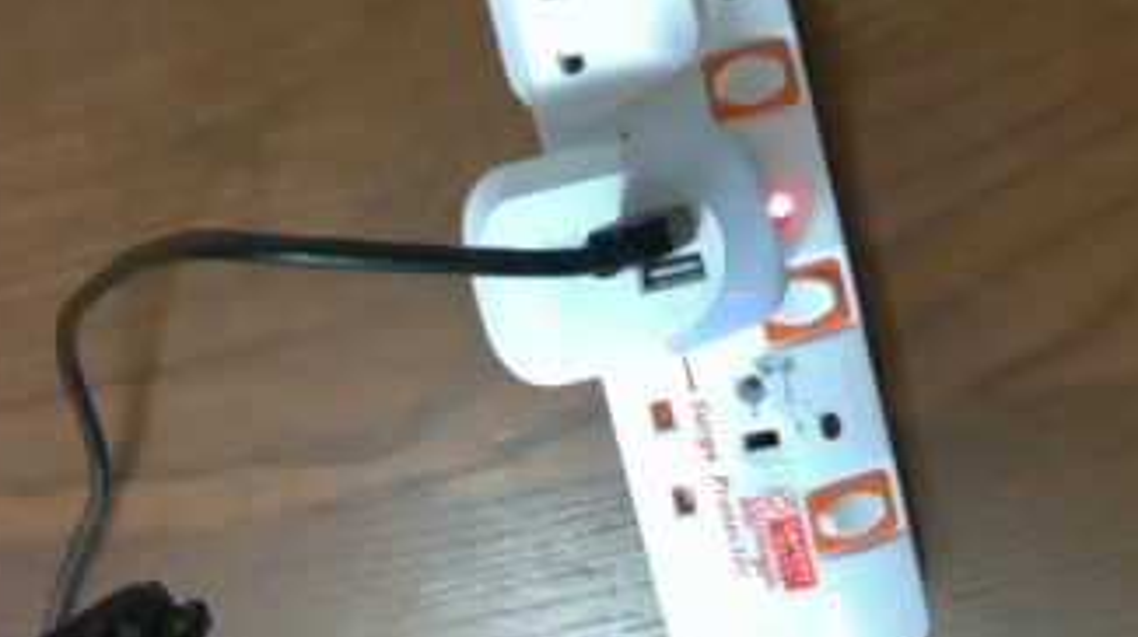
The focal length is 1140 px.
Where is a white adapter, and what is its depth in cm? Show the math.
Position in the image: (639, 1)
Edge pixels: (516, 373), (854, 296)
Apparent size = sqrt((854 - 516)**2 + (373 - 296)**2) = 347 px
Physical size ~ 8.4 cm
Depth = focal length * physical size / apparent size = 1140 * 8.4 / 347 = 27.6 cm
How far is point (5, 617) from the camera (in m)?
0.337
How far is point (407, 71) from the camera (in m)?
0.303
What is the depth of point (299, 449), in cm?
32.0
